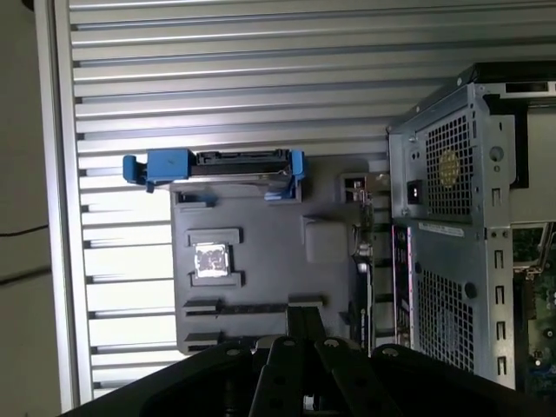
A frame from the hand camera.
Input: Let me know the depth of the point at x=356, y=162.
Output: 37.6 cm
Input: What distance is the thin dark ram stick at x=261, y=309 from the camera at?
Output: 36.3 cm
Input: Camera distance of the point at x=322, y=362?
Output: 10.2 cm
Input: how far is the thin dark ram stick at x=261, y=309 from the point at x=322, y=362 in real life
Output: 27.0 cm
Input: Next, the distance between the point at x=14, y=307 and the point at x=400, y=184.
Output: 134.0 cm
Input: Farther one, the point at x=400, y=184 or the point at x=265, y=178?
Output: the point at x=400, y=184
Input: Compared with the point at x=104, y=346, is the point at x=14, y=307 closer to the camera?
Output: no
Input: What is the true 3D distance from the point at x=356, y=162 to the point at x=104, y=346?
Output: 34.5 cm
